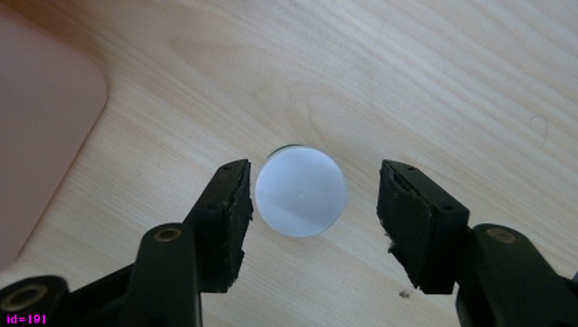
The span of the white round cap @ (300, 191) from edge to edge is 4 cm.
